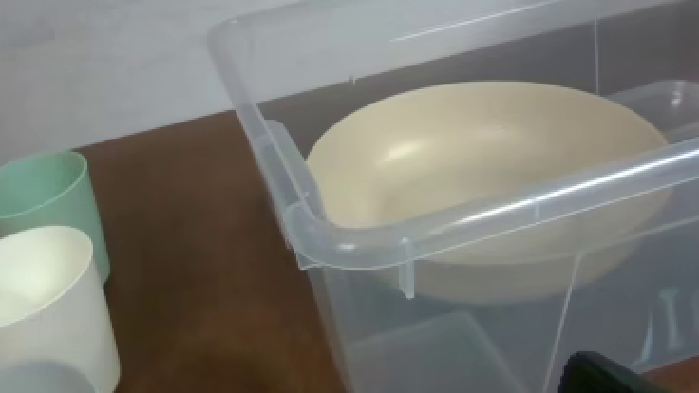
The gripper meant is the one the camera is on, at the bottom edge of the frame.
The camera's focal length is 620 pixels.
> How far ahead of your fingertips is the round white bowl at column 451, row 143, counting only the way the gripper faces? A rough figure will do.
0.32 m
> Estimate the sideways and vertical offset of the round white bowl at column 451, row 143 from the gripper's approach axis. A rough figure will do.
right by 0.12 m / down by 0.10 m
